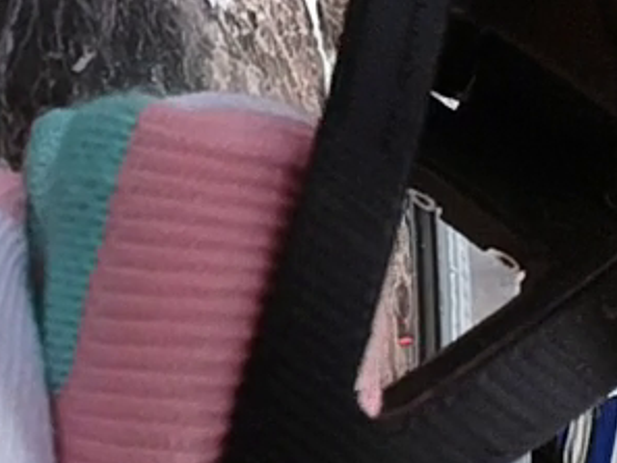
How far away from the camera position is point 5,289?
64mm

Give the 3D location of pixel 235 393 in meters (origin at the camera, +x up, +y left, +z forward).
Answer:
(-0.015, 0.006, 0.063)

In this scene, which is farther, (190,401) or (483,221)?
(483,221)

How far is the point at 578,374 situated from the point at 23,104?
83 millimetres

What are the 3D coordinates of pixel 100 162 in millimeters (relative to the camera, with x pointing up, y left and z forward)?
(7, 20, 67)

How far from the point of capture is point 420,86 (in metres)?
0.065

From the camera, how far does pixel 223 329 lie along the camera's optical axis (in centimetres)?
6.4

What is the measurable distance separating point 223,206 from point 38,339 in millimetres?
22

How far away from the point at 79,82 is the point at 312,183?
0.209 ft

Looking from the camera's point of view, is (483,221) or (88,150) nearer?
(88,150)

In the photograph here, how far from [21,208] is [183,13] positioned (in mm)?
90

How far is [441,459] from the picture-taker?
6.3cm

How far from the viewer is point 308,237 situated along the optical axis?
6.4 centimetres

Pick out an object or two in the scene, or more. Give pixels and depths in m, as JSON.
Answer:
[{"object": "pink sock", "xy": [169, 412], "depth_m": 0.063}]

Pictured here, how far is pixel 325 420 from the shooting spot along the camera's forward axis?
6.3cm

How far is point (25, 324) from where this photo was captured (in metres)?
0.065

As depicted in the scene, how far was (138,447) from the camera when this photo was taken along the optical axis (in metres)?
0.062
